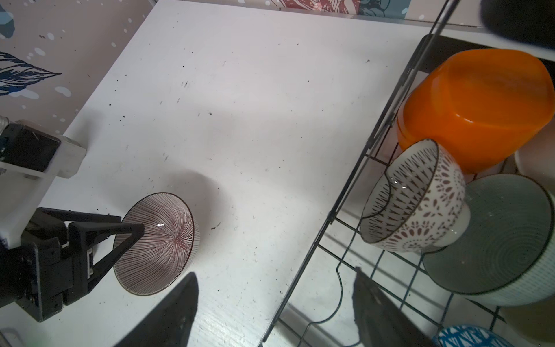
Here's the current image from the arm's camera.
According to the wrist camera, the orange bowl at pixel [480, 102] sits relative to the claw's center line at 6.0 cm up.
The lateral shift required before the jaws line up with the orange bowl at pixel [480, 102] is 18.6 cm to the right.
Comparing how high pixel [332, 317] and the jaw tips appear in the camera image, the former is lower.
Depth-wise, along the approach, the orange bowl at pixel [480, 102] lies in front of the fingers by 11.8 cm.
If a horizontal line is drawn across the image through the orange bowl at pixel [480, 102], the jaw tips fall below it.
